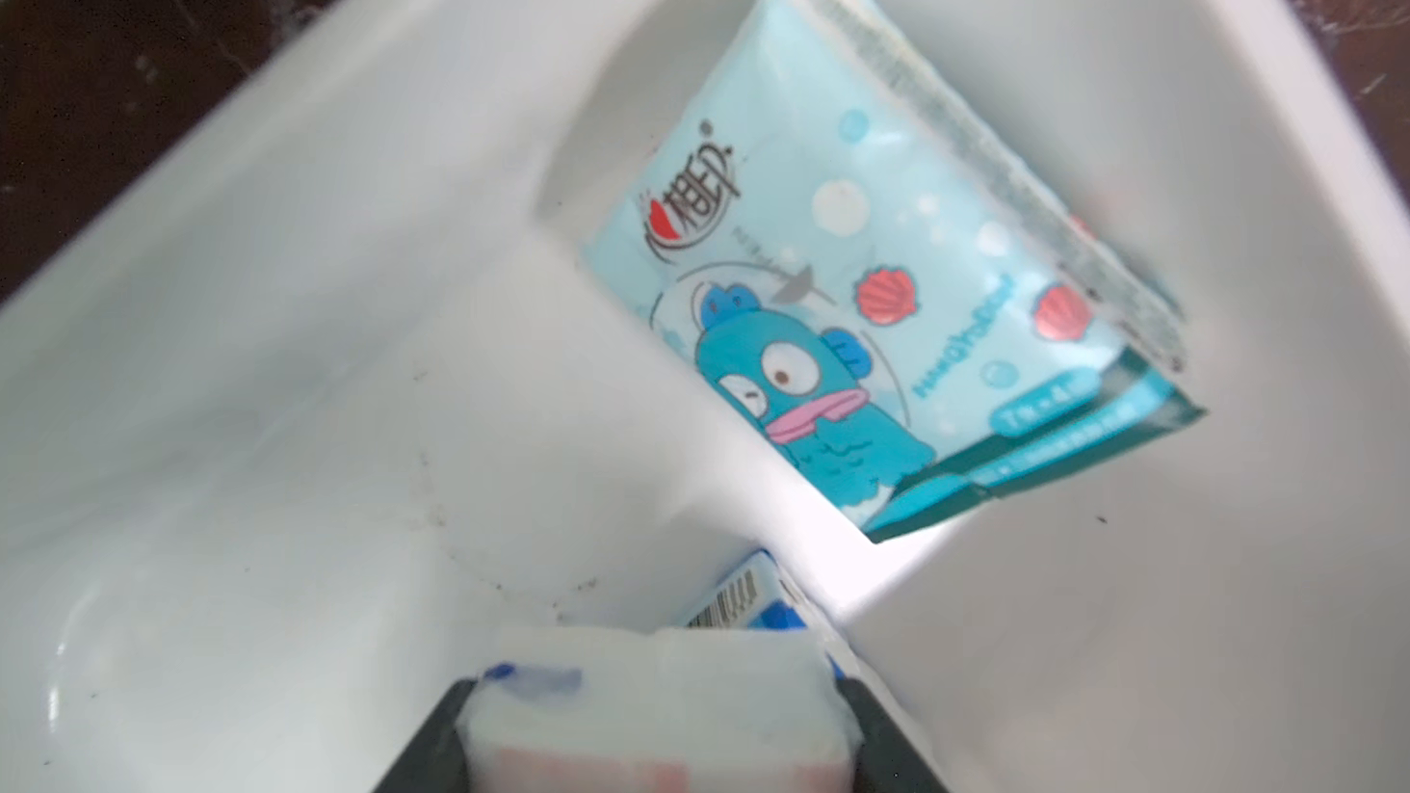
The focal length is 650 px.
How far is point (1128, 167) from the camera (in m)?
0.081
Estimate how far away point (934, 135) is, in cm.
8.0
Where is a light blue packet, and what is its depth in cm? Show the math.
Position in the image: (838, 247)
Edge pixels: (696, 96), (1061, 476)
Size in pixels = sqrt((1061 - 696)^2 + (476 - 96)^2) = 527 px
Physical size ≈ 6.9 cm
Distance = focal length * physical size / size in pixels = 650 * 6.9 / 527 = 8.5 cm
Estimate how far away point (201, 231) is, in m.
0.069
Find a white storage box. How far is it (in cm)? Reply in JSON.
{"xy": [311, 435], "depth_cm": 13.3}
